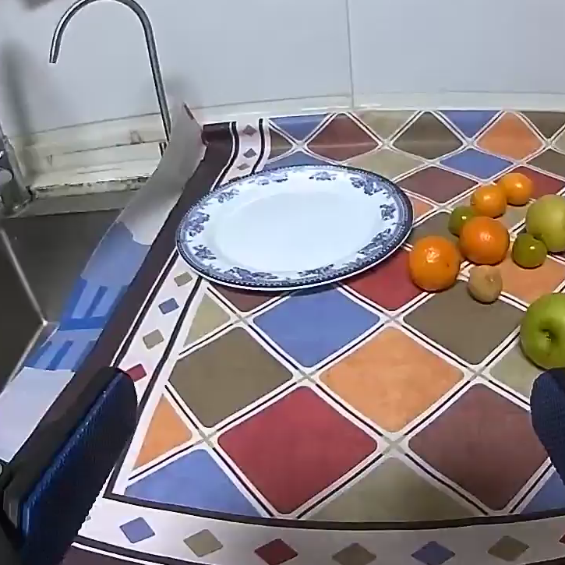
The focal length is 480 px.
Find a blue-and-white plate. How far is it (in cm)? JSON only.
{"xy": [293, 227], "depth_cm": 44.7}
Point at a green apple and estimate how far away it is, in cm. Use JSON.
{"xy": [557, 326], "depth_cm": 26.4}
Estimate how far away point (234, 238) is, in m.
0.437
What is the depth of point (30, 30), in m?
0.543
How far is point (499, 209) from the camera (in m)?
0.433
